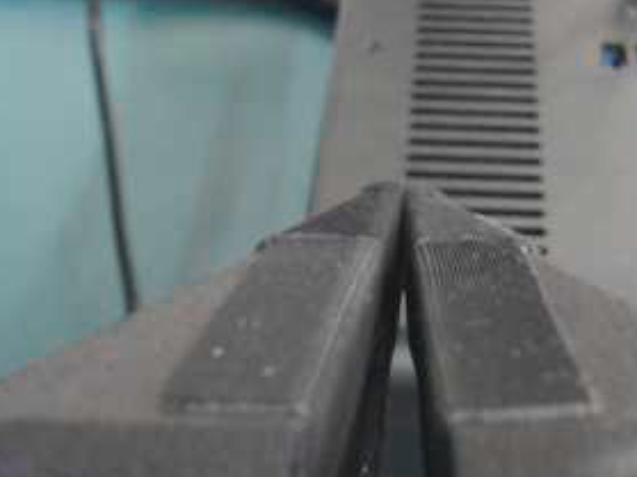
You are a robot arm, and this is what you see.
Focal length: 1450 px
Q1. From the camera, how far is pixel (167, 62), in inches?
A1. 28.4 in.

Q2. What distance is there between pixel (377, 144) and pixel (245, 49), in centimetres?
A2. 42.5 cm.

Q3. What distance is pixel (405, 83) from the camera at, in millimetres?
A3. 336 mm.

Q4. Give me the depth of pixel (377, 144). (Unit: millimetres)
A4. 316 mm.

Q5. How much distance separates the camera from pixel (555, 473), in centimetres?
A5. 7.7 cm.

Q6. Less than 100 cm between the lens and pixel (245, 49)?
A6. Yes.

